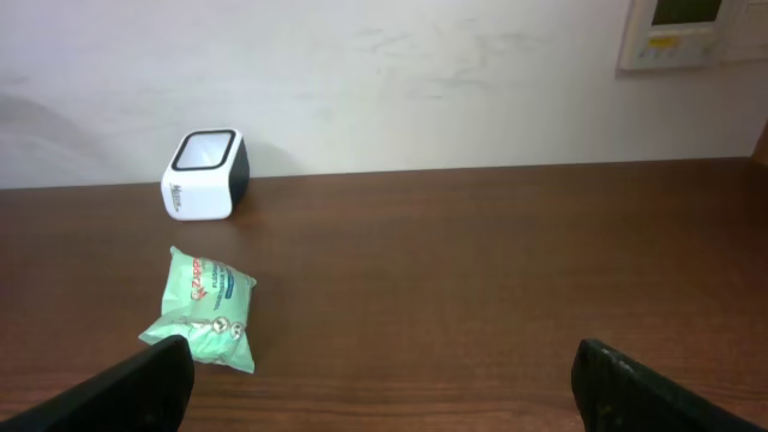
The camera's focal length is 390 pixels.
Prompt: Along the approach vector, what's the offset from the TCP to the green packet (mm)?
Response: ~181 mm

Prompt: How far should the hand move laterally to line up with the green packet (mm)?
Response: left: 139 mm

